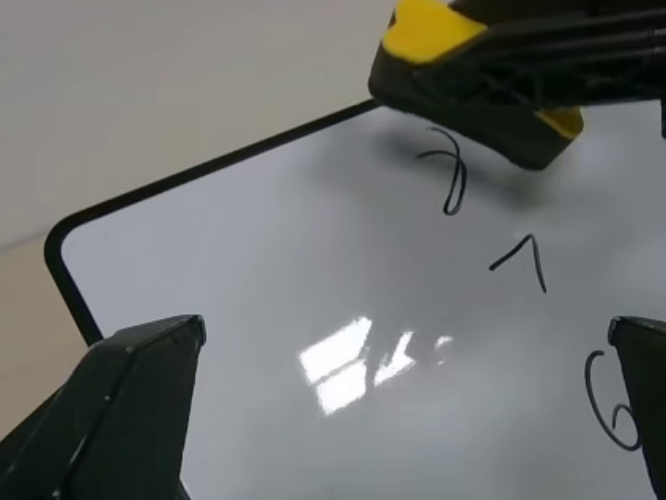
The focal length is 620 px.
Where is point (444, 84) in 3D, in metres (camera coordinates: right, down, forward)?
(0.029, -0.043, 0.164)

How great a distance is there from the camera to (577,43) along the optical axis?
0.480 feet

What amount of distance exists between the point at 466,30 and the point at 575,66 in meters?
0.033

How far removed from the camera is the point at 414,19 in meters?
0.171

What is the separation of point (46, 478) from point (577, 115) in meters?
0.163

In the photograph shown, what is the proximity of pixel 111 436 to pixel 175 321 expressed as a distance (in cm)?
3.1

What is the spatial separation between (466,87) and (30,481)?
13.6 cm

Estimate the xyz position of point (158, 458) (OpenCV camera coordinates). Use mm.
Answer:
(-23, 28, 81)

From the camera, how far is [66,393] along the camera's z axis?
0.231 feet

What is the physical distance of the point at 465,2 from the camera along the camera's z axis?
0.177m

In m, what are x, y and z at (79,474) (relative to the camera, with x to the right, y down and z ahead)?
(-0.025, 0.023, 0.062)

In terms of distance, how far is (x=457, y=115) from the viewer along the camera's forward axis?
17.5 cm

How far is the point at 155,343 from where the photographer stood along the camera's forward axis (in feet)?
0.272

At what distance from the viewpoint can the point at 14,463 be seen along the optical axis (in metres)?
0.063

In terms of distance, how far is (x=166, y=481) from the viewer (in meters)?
0.084

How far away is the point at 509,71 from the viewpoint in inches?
6.08
